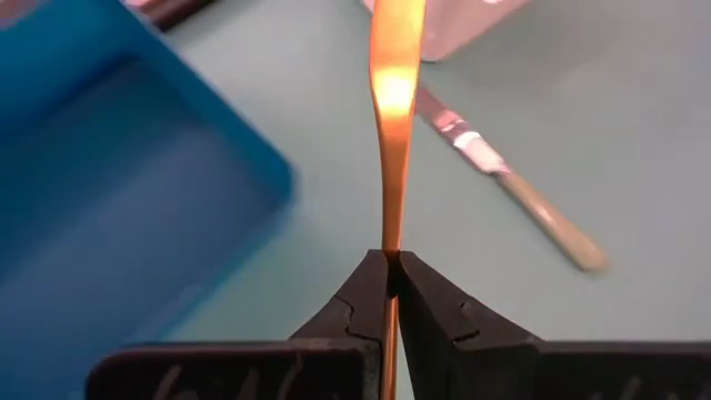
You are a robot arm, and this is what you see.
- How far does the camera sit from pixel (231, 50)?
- 27.3cm.
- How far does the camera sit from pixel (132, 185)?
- 24.4cm.
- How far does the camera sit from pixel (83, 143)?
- 24.7cm.
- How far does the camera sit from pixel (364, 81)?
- 27.9cm.
